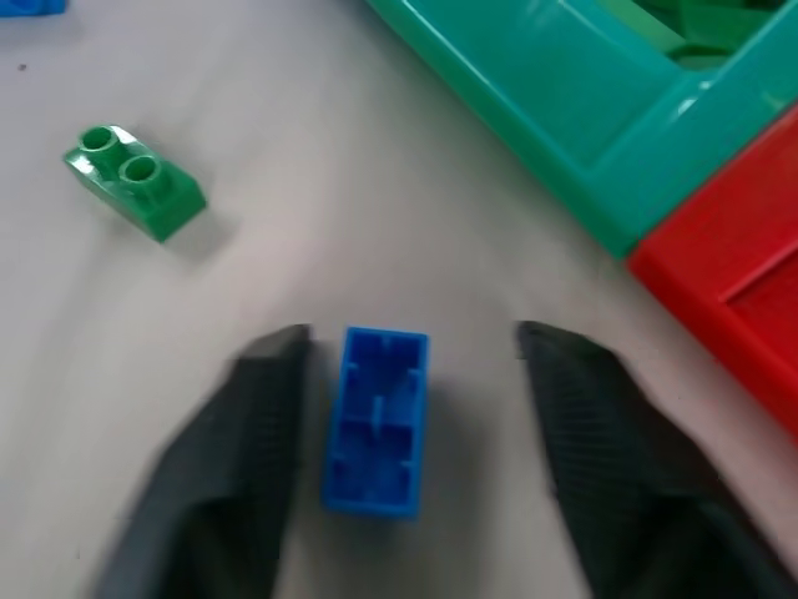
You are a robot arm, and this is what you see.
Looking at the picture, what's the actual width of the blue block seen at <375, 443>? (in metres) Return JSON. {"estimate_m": 0.016}
